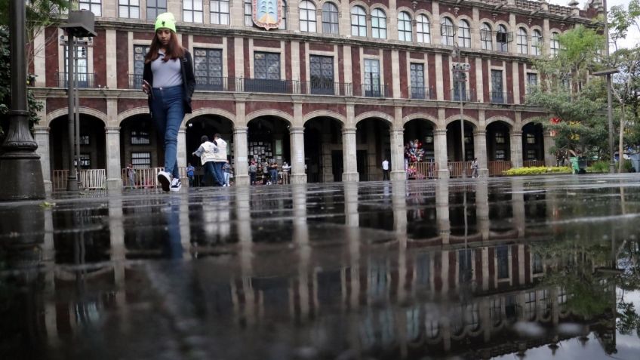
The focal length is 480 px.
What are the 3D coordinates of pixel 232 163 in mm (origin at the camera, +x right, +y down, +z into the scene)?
(-4947, -942, 26984)

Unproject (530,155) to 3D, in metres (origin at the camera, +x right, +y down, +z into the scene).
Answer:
(15.82, -1.87, 35.78)

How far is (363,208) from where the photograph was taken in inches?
137

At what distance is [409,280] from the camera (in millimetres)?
1080

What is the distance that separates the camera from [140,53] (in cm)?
2352

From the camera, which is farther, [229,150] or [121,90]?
[229,150]

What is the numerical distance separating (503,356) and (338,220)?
189 cm

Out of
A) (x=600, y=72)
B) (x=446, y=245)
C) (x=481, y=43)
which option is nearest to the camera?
(x=446, y=245)

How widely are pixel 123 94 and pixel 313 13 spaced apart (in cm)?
1131

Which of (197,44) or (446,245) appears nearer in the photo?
(446,245)

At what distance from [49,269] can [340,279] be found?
0.84 meters

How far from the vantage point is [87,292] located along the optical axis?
1.04 metres

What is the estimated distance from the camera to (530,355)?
0.74 m

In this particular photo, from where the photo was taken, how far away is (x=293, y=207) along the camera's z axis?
154 inches

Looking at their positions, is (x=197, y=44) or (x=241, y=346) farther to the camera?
(x=197, y=44)

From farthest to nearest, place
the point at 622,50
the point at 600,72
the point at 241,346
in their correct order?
the point at 622,50
the point at 600,72
the point at 241,346

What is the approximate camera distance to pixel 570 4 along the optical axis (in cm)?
3491

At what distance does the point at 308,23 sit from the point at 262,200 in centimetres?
2325

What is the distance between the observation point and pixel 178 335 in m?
0.75

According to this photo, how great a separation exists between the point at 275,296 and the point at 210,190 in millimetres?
9288

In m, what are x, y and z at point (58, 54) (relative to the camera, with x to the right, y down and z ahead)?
(-12.24, -5.86, 22.25)

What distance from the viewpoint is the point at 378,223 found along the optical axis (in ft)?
7.84

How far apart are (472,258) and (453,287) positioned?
1.15 ft
